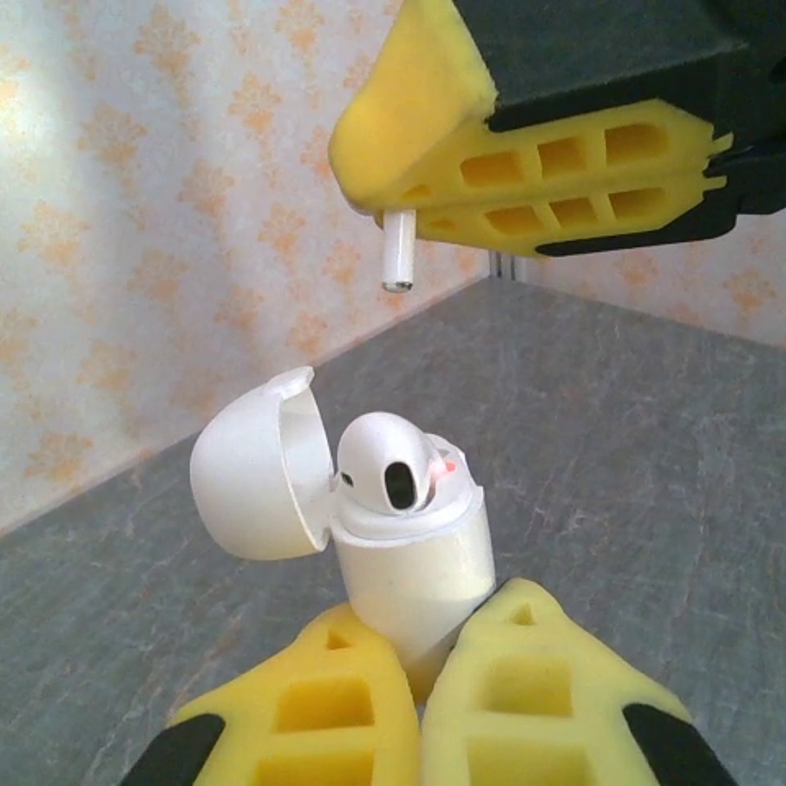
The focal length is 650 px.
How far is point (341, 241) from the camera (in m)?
0.744
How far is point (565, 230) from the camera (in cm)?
12.9
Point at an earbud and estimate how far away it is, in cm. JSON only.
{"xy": [390, 462], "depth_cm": 7.6}
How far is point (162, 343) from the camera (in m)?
0.623
